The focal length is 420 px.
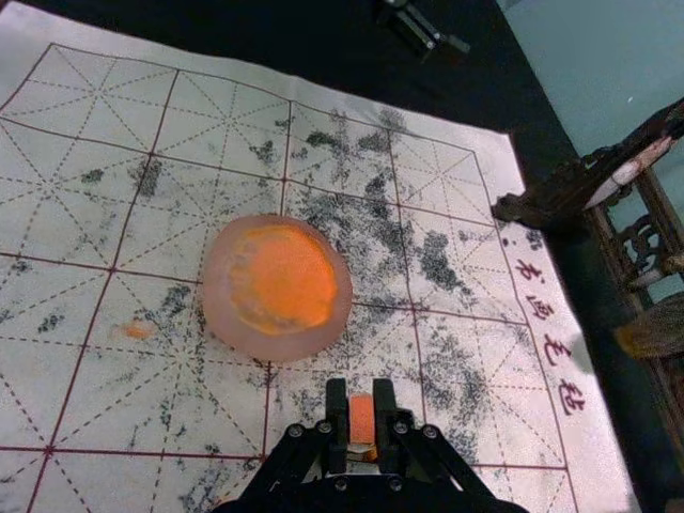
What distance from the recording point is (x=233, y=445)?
22.0 cm

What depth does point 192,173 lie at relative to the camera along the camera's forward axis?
0.31 metres

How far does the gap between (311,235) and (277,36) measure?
26.6 cm

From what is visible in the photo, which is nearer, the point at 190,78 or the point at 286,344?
the point at 286,344

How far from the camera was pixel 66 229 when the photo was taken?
0.837 feet

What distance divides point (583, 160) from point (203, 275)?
0.30 meters

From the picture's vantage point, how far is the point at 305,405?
0.24 metres

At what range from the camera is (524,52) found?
0.64m

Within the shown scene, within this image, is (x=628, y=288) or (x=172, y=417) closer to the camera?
(x=172, y=417)

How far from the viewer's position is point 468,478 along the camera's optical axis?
114mm

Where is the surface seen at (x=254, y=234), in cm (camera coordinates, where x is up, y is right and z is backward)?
(1.5, -5.6, -28.0)

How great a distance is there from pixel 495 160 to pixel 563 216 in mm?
98

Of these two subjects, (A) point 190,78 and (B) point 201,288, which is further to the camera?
(A) point 190,78

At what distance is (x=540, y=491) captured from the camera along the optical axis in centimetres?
25.6

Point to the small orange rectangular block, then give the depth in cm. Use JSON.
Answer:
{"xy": [361, 419], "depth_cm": 14.8}

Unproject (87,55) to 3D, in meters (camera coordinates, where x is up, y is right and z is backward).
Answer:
(0.165, -0.206, -0.340)

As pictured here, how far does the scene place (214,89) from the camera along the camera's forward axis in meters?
0.36

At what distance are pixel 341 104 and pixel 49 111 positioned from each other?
242 mm
